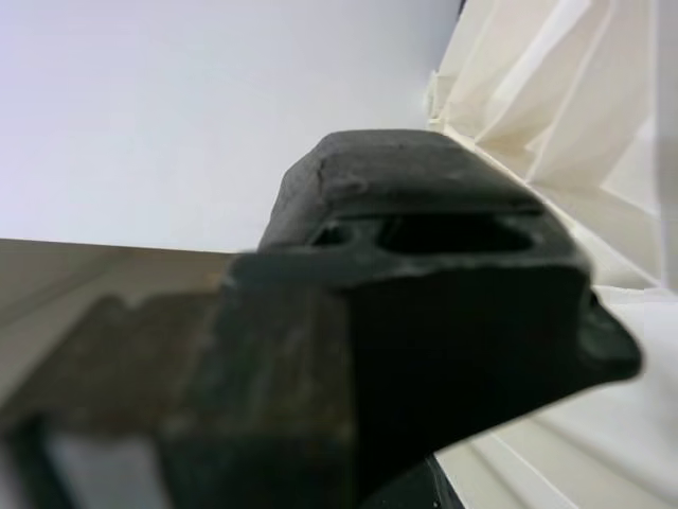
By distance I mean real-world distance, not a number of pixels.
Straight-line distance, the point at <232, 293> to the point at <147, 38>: 0.50 m.
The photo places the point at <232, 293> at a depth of 0.07 m.
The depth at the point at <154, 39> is 0.46 m.
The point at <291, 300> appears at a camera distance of 0.06 m.
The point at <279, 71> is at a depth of 0.51 m.
